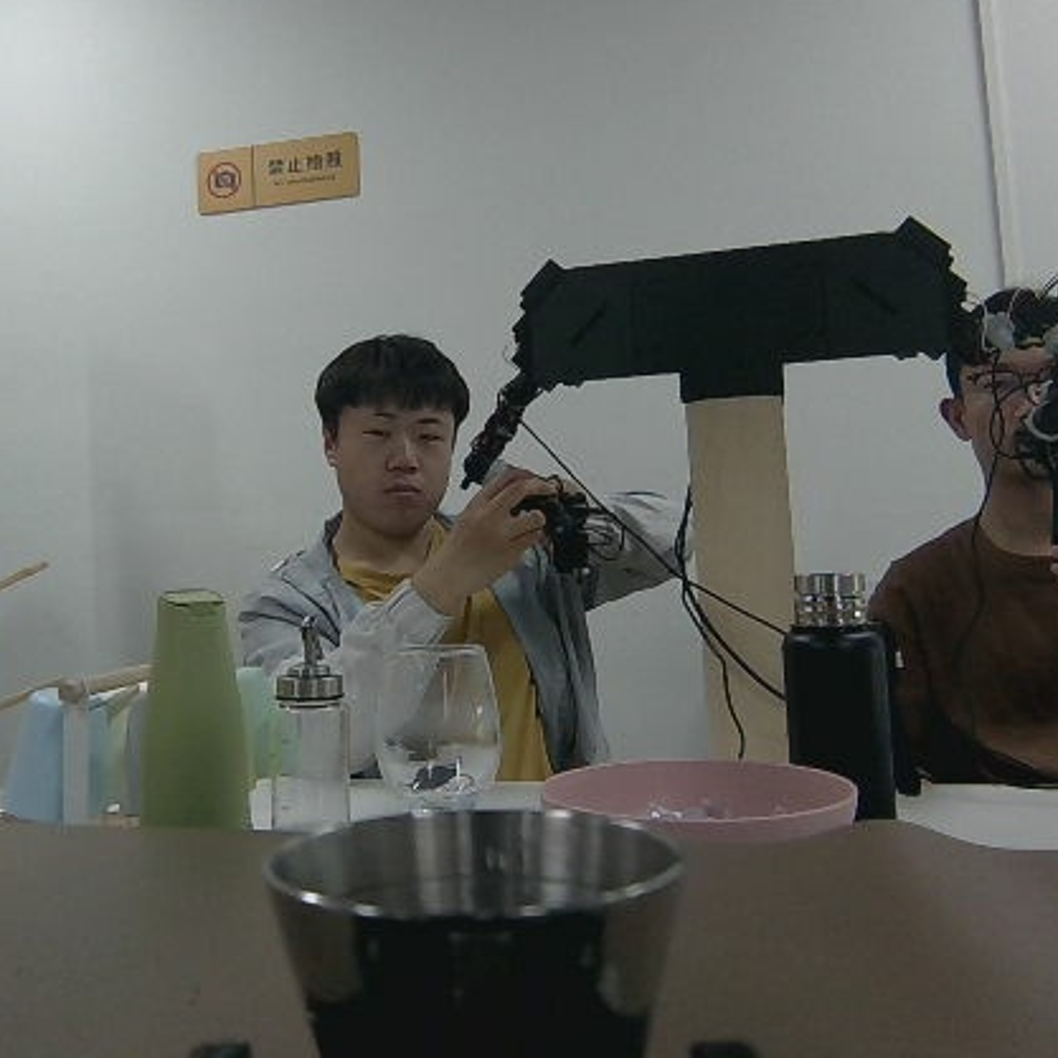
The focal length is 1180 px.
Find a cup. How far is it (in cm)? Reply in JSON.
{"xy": [442, 932], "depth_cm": 11.3}
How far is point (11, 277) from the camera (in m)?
2.93
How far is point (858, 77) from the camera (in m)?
2.43
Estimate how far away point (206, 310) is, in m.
2.78
